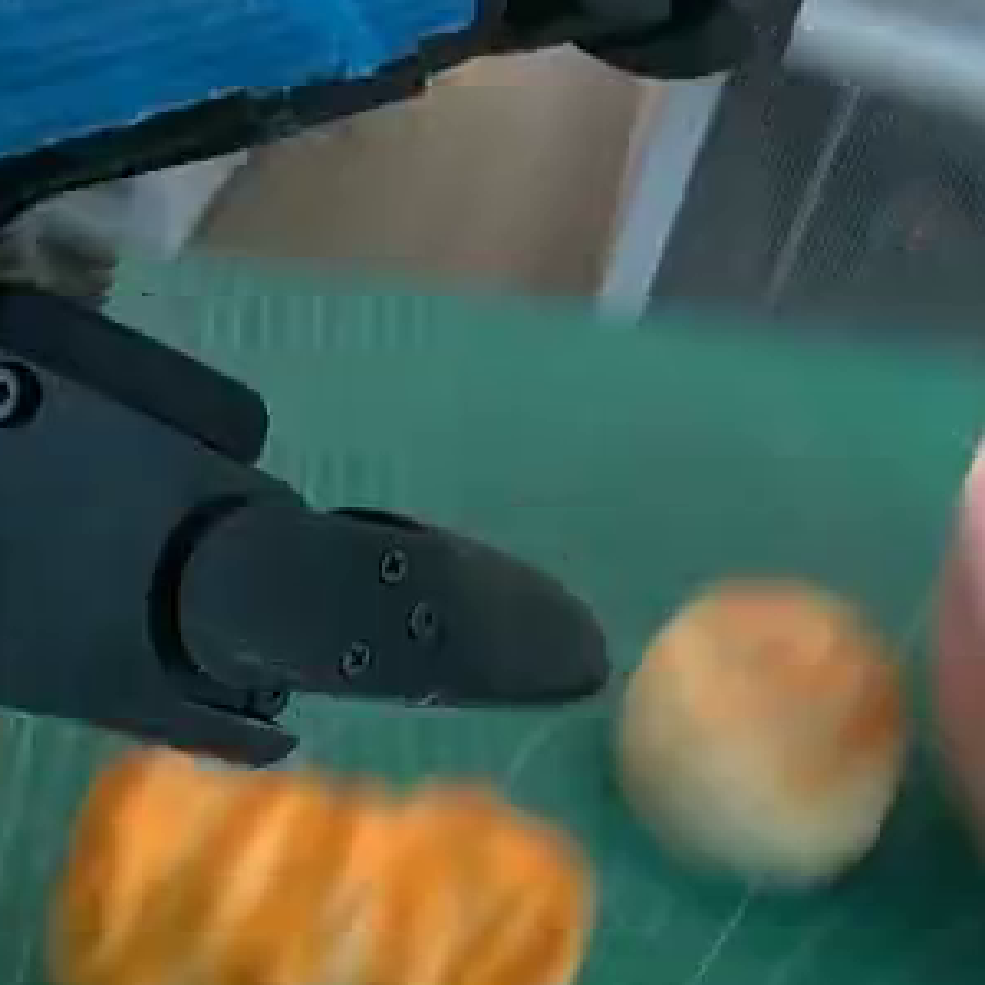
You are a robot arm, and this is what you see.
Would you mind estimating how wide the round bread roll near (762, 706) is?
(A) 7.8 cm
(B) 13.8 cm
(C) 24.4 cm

A

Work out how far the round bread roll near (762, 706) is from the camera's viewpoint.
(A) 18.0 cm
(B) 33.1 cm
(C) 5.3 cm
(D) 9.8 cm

B

